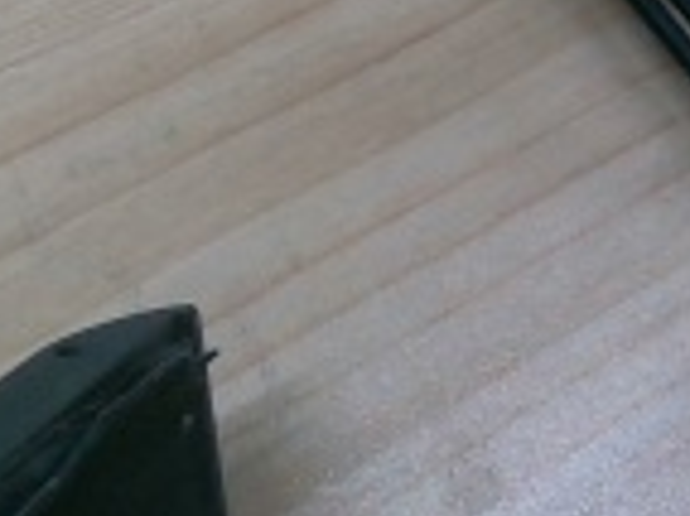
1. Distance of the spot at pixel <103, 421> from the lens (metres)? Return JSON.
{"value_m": 0.075}
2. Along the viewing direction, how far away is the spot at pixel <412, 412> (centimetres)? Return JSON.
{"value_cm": 10.4}
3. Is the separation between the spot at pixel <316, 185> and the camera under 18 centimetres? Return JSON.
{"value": true}
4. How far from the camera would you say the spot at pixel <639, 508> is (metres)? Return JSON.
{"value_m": 0.095}
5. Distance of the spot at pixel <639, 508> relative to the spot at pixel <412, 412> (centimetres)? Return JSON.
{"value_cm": 2.4}
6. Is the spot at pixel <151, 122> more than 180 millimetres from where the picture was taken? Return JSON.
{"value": false}
